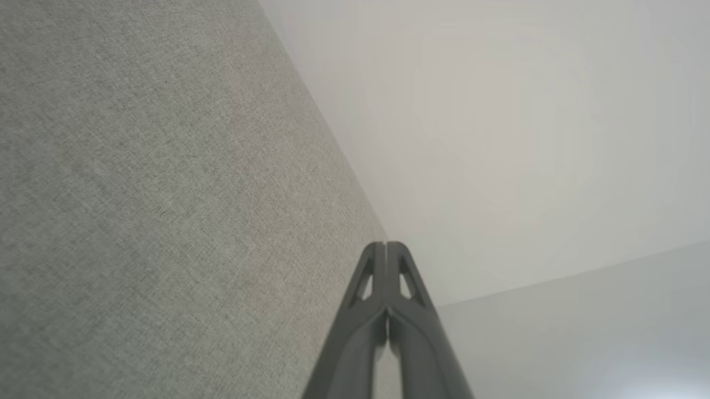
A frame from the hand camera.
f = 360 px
the spot at (180, 194) distance to camera (centimetres) = 20.2
Euclidean distance the spot at (124, 120) to the spot at (436, 72) (centimetres) = 50.5
the spot at (72, 43) observed depth (centimetres) = 18.0
the spot at (124, 120) distance from viewpoint (centimetres) = 18.8
depth at the spot at (308, 194) (centimetres) = 32.1
greater camera distance (the spot at (436, 72), the spot at (261, 48)) = spot at (436, 72)
the spot at (674, 223) z-depth (centimetres) = 64.5
